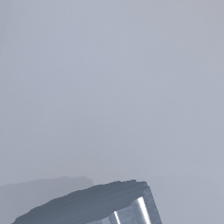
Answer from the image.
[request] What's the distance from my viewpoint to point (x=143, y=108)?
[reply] about 15.7 centimetres
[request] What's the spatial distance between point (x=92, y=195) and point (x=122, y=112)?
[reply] about 2.8 centimetres
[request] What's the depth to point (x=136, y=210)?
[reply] about 12.3 centimetres
